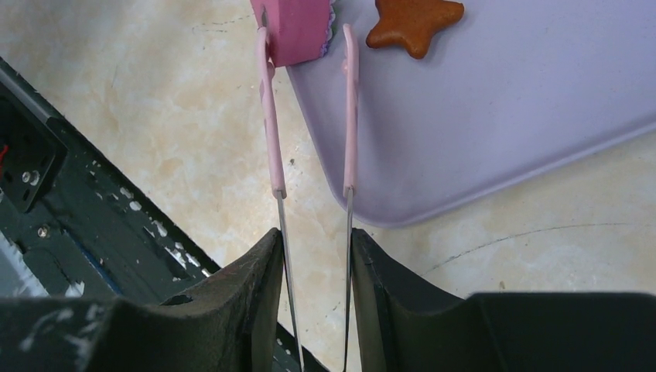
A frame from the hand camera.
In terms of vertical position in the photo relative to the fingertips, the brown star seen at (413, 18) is further up.
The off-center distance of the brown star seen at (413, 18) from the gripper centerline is 50 mm right.
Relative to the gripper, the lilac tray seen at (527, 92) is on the right.
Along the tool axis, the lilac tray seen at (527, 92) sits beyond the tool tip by 61 mm.
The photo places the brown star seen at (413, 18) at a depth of 177 mm.
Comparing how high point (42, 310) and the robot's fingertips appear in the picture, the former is lower.
